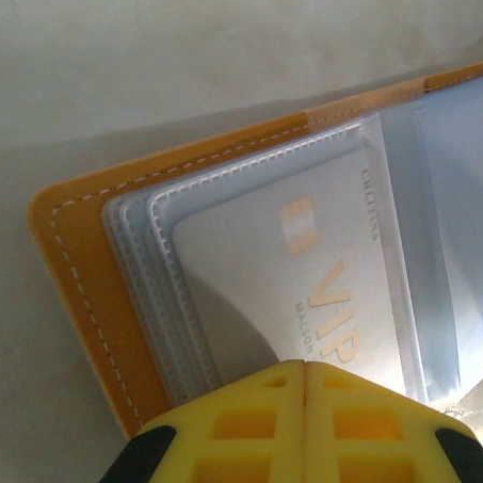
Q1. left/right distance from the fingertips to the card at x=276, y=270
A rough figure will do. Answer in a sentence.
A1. I'd say 6 mm left.

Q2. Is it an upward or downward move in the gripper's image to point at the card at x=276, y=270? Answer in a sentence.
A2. The answer is up.

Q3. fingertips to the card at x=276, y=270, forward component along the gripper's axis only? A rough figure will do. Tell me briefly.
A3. Something like 6 mm.

